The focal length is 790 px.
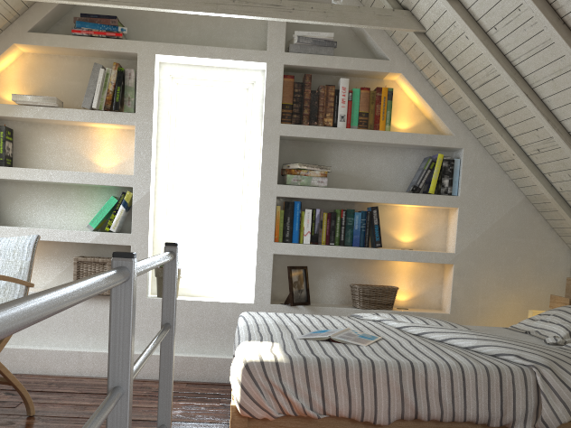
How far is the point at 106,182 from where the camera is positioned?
14.6 ft

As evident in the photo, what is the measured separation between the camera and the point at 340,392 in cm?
262

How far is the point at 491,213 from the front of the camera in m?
4.56

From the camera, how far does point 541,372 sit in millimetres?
2648

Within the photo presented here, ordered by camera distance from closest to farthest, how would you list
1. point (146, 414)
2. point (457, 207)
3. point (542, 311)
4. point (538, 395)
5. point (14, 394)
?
point (538, 395), point (146, 414), point (14, 394), point (542, 311), point (457, 207)

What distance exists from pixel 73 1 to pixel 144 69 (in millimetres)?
630

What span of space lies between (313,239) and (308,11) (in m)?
1.24

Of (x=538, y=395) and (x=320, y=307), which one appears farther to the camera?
(x=320, y=307)

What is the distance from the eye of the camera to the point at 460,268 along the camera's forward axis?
4.54 m

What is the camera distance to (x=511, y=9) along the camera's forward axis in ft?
10.3

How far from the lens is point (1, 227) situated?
441cm

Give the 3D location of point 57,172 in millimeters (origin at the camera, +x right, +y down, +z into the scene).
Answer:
(-1242, -221, 4429)

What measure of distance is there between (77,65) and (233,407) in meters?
2.68

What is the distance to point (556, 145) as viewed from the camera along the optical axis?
368 centimetres

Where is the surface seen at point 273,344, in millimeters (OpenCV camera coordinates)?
(-45, 476, 2872)

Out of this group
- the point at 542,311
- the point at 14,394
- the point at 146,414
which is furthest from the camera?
the point at 542,311

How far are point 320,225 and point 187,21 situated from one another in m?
1.37

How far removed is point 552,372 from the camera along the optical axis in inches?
104

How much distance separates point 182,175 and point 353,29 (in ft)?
4.25

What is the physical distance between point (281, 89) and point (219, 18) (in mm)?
576

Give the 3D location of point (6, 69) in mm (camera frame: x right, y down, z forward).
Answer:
(-1555, -796, 4626)

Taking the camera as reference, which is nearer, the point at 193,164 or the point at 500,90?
the point at 500,90

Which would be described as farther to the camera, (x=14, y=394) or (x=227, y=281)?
(x=227, y=281)
